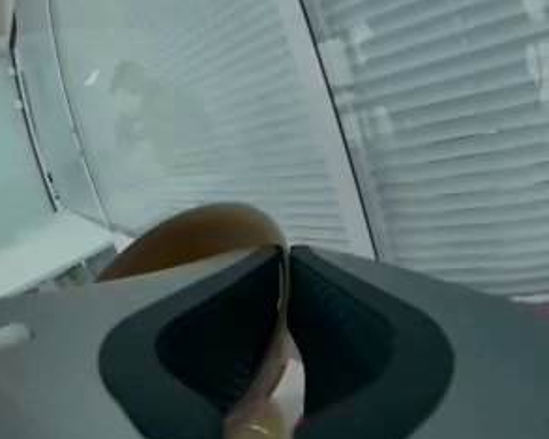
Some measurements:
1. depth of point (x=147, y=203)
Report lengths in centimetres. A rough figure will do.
76 centimetres
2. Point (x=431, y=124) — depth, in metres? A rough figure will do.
0.26 metres
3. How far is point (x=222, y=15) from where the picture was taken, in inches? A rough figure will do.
13 inches
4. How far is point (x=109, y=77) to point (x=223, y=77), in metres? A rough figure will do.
0.44 metres
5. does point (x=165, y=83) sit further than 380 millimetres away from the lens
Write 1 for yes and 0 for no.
1
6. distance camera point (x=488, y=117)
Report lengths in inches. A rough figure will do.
9 inches
